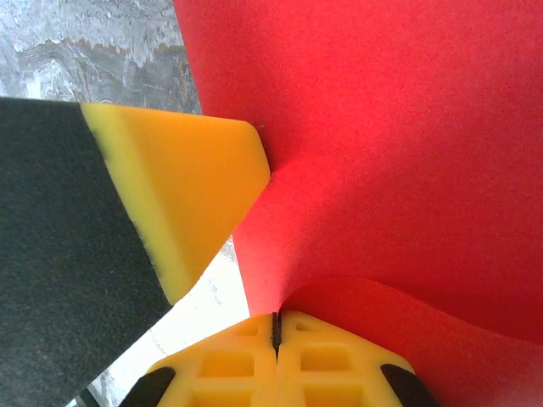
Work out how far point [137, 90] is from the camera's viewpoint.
12.0 centimetres.

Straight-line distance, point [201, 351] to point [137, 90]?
9.5 centimetres.

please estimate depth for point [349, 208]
6.9 centimetres.

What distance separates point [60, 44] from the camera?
16.1 centimetres.

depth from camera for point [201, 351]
7.0 centimetres.

